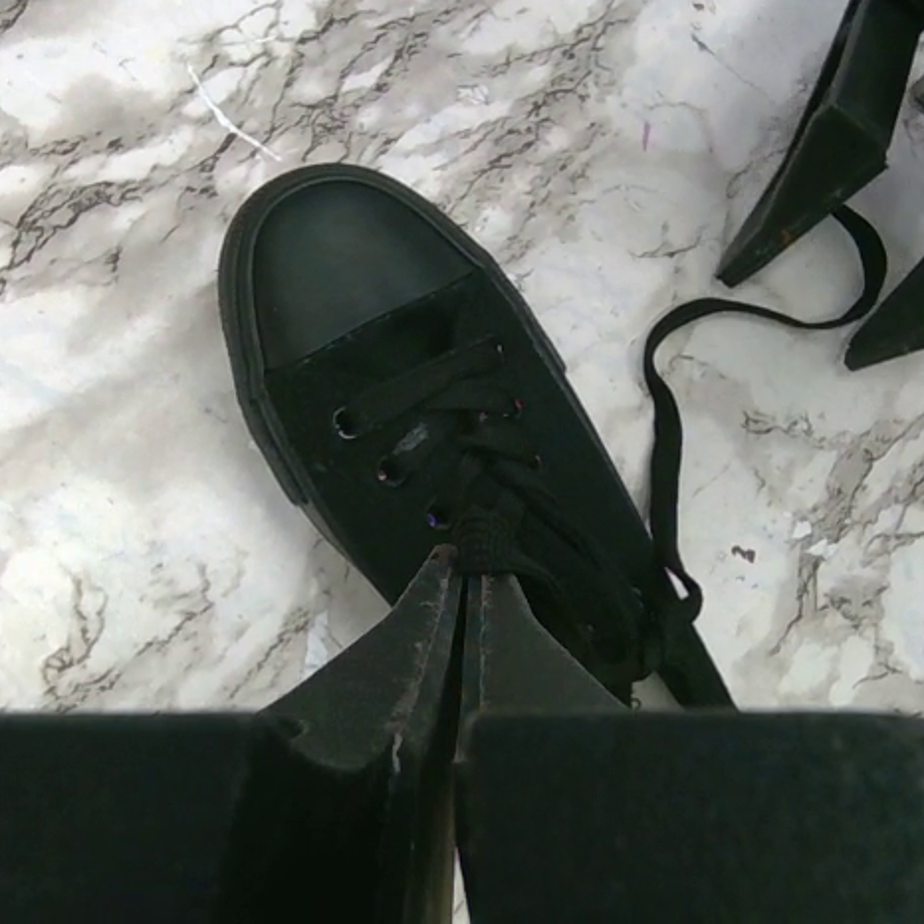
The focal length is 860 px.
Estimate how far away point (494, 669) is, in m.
0.09
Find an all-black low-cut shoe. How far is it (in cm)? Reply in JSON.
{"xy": [425, 437], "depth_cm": 21.7}
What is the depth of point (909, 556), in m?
0.32
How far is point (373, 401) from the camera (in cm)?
21.6
